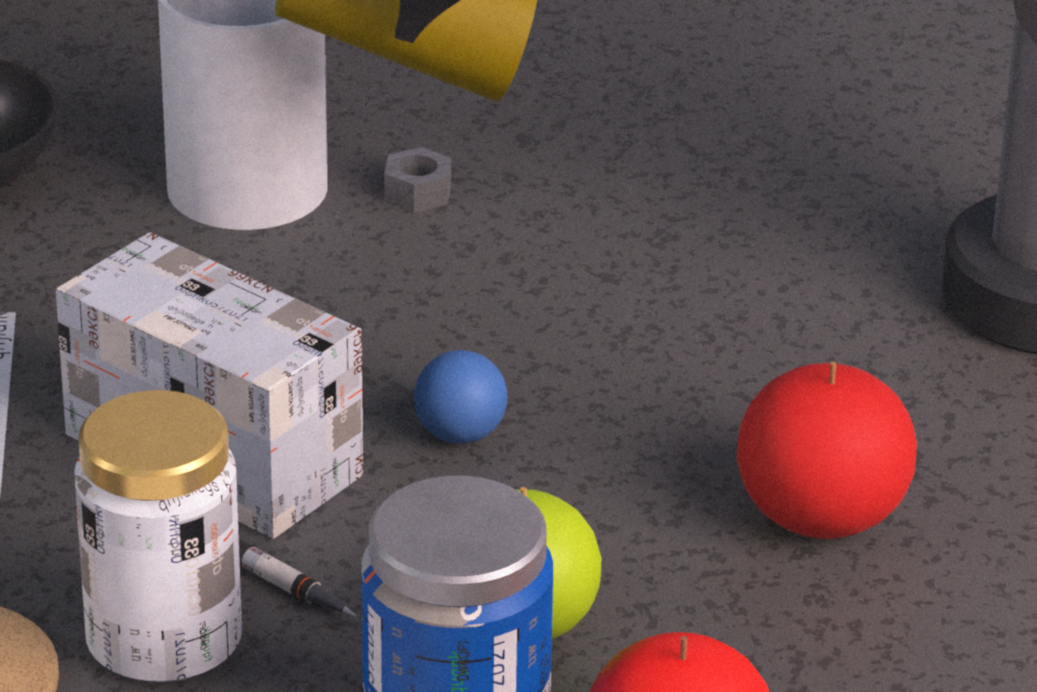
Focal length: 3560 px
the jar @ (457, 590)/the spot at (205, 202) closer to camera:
jar @ (457, 590)
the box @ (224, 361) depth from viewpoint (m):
1.54
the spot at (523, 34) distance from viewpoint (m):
1.63
